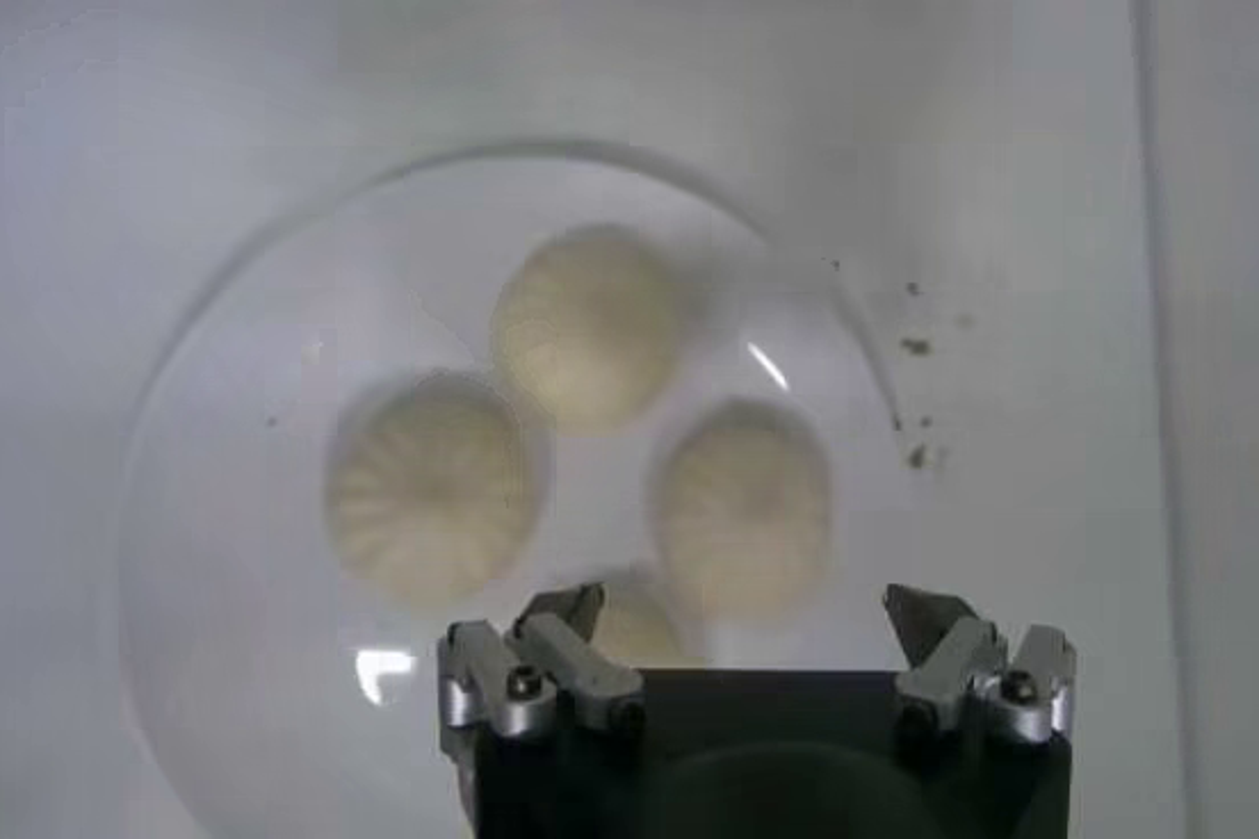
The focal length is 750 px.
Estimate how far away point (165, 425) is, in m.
0.277
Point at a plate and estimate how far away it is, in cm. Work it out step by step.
Location: (279, 669)
Endpoints: (121, 622), (856, 339)
Size in pixels = sqrt((856 - 121)^2 + (622 - 339)^2) = 788 px
Physical size ≈ 31.9 cm
Depth = focal length * physical size / size in pixels = 750 * 31.9 / 788 = 30.4 cm
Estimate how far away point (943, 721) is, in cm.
14.5
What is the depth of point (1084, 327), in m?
0.396
